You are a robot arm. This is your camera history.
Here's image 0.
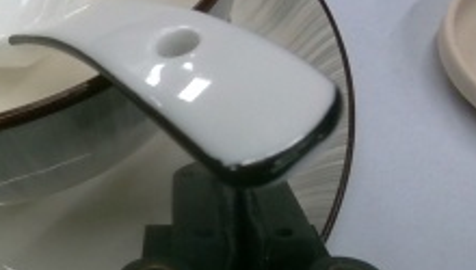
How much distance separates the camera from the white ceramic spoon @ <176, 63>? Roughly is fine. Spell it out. two inches
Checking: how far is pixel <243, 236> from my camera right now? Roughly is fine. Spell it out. three inches
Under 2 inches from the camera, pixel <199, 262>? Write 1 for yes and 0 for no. 0
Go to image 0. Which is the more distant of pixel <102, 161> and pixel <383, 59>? pixel <383, 59>
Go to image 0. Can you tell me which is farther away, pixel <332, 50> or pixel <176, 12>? pixel <332, 50>
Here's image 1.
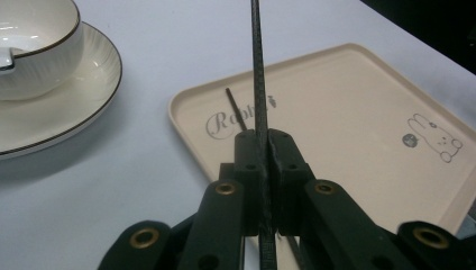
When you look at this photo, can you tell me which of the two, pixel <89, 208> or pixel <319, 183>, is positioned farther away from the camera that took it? pixel <89, 208>
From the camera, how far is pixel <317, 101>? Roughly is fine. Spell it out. thirteen inches
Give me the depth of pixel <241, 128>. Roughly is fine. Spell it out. ten inches
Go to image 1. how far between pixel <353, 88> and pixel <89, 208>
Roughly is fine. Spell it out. fourteen inches
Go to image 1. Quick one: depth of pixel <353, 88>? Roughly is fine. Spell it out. fourteen inches
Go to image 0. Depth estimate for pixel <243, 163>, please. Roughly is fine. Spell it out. two inches
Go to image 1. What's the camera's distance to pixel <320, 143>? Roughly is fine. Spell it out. eleven inches
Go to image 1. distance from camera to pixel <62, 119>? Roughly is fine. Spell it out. eight inches
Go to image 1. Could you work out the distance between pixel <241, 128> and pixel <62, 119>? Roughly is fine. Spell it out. six inches
